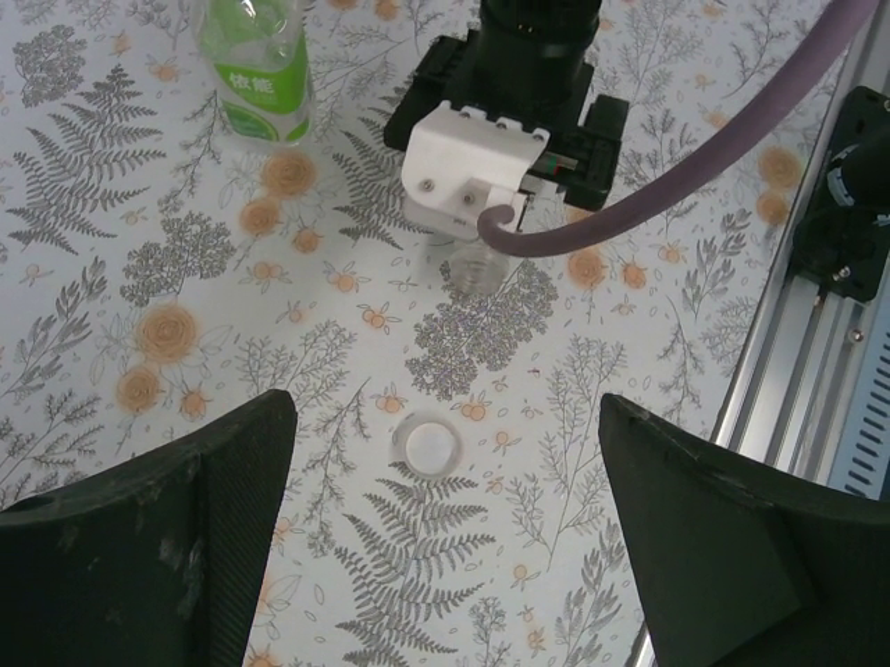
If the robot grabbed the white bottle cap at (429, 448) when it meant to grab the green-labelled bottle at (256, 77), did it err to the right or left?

Right

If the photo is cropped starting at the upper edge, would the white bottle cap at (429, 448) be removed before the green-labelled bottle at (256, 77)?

No

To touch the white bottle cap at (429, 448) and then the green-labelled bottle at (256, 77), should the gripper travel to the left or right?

Left

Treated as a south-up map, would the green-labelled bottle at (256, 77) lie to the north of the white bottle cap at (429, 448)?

No

